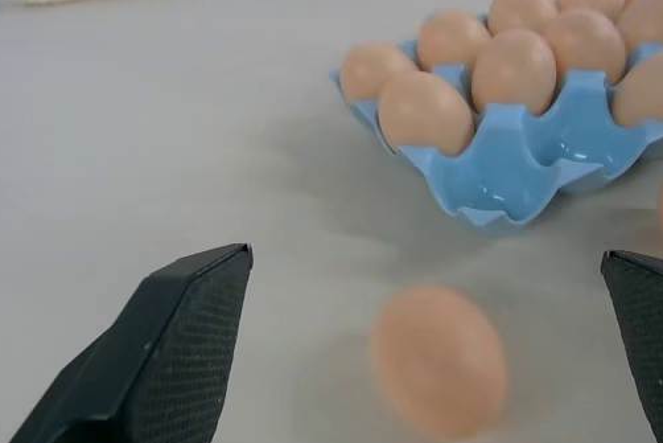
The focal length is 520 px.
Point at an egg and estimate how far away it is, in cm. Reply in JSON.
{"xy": [437, 349], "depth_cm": 13.4}
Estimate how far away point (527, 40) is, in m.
0.23
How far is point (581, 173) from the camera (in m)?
0.18
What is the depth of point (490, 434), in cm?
14.3
